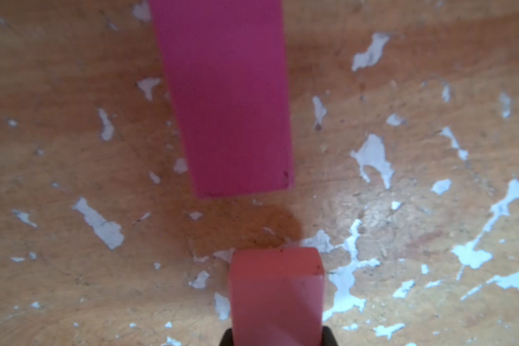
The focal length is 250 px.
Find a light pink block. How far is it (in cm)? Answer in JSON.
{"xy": [277, 279], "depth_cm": 7.2}
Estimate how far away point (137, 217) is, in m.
0.085
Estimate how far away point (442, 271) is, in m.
0.101
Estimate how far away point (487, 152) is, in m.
0.083
